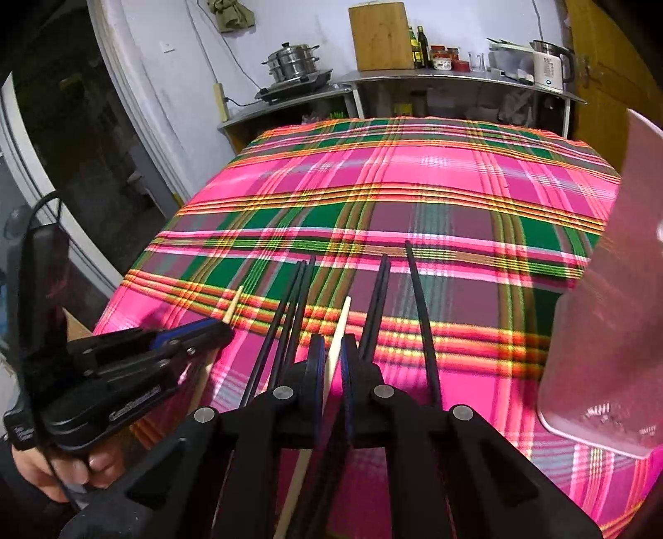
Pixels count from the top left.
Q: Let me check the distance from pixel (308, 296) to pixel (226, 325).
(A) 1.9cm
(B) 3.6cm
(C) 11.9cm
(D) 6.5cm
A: D
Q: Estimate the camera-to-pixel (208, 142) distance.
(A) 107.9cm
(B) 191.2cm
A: A
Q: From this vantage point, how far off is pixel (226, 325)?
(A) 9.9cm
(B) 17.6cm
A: B
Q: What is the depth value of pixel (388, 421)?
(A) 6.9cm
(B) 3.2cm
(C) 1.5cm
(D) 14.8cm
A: A
